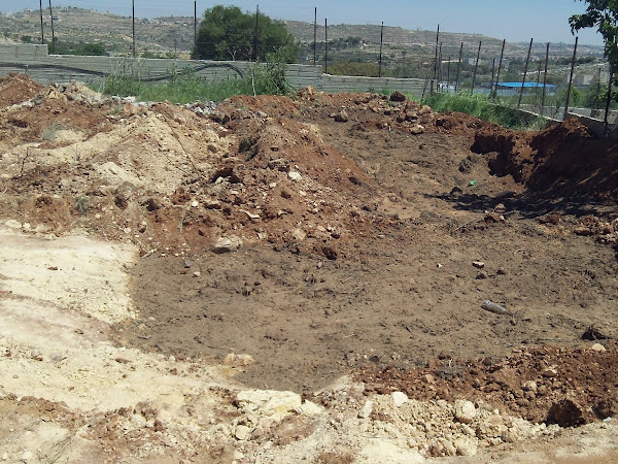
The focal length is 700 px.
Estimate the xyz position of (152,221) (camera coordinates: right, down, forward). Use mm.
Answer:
(-2236, -155, 10171)

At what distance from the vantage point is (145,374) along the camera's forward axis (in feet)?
20.9

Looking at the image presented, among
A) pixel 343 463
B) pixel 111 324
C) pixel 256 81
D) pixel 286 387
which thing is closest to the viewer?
pixel 343 463

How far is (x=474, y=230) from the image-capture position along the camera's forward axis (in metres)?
10.8

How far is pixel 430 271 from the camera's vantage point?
913cm

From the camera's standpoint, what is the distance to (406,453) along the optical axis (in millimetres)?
5272

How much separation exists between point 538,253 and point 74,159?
7214 millimetres

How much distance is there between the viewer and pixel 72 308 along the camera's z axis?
7.51m

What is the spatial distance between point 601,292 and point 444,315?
2.18m

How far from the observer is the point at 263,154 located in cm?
1157

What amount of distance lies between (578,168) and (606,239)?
3.25 metres

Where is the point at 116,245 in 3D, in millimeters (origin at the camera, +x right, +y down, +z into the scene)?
(-2599, 188, 9620)

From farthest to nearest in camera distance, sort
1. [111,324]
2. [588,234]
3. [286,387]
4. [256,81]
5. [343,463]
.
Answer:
1. [256,81]
2. [588,234]
3. [111,324]
4. [286,387]
5. [343,463]

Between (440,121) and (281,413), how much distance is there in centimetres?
1235

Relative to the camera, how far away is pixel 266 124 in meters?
12.9

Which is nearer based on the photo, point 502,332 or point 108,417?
point 108,417

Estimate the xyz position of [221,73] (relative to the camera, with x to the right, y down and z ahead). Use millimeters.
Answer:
(-2427, -4416, 19745)

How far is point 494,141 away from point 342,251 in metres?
7.18

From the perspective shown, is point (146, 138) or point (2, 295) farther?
point (146, 138)

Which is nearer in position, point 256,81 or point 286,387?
point 286,387

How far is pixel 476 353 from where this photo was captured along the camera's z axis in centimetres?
670

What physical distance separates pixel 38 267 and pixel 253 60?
14.9m

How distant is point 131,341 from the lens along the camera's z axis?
7.18 m
